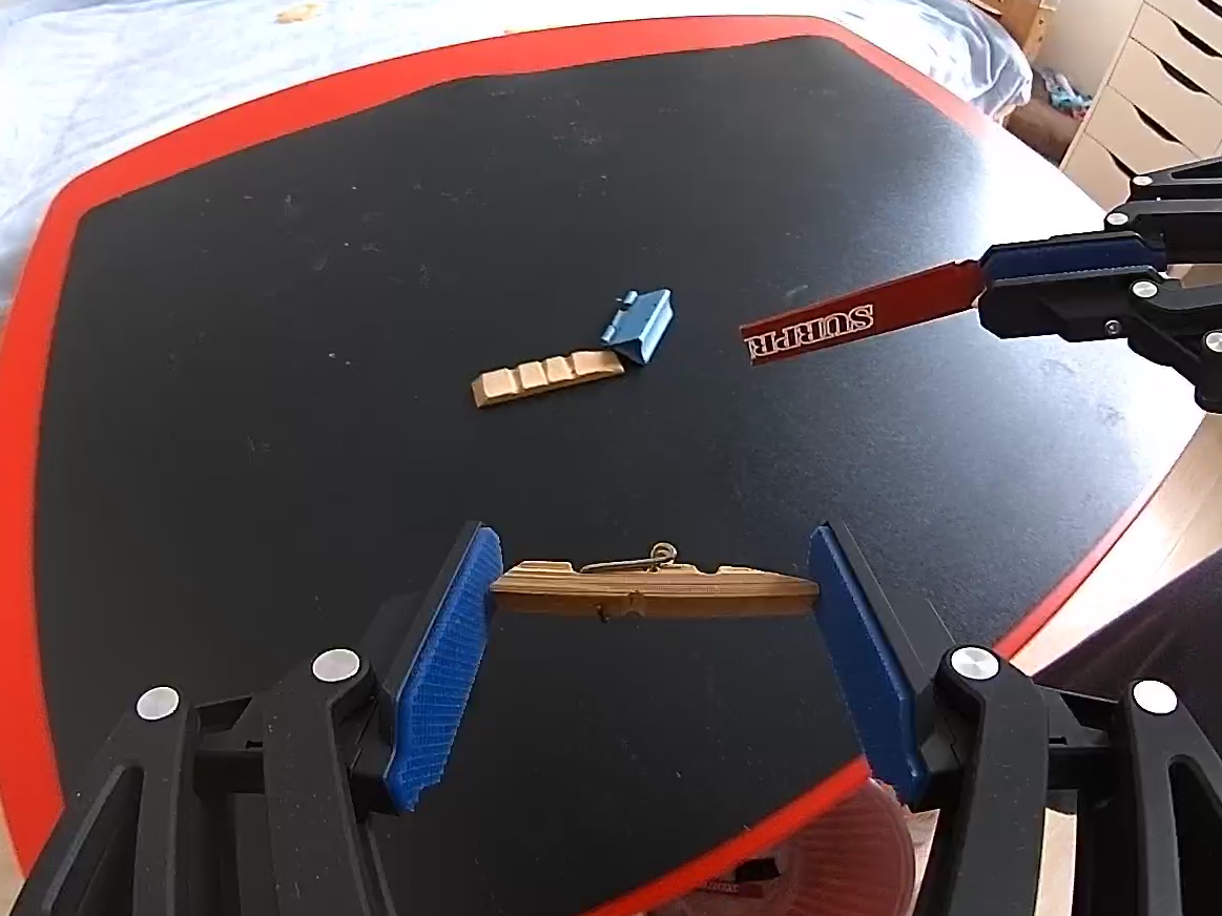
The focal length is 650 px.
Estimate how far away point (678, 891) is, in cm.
14.5
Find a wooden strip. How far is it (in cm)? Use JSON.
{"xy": [498, 386], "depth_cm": 24.4}
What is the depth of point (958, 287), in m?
0.18
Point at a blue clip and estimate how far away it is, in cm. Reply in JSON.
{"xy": [638, 325], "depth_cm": 26.5}
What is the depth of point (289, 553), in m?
0.20
